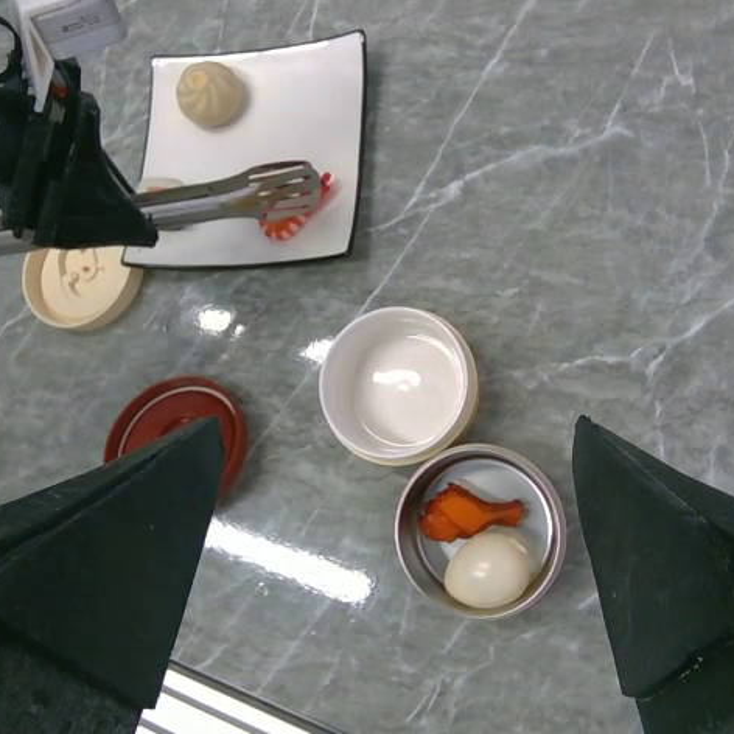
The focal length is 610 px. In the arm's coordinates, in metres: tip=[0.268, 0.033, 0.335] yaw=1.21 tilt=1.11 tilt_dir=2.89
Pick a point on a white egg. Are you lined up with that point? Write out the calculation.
White egg: pixel (489, 571)
Spot straight below the gripper: (504, 473)
Gap right in the picture ≈ -0.009 m
Gap up in the picture ≈ -0.064 m
Picture right, in the arm's axes = (cos(yaw), sin(yaw)) = (cos(1.21), sin(1.21)) = (0.353, 0.936)
Picture up, in the arm's axes = (-sin(yaw), cos(yaw)) = (-0.936, 0.353)
Move = gap right × picture right + gap up × picture up = -0.009 × (0.353, 0.936) + (-0.064) × (-0.936, 0.353) = (0.057, -0.031) m
Target = tip + move = (0.268, 0.033) + (0.057, -0.031) = (0.325, 0.002) m
Length of the move = √(0.057² + (-0.031)²) = 0.065 m
Lined up (within 0.02 m)? 0.065 ≥ 0.02, so no
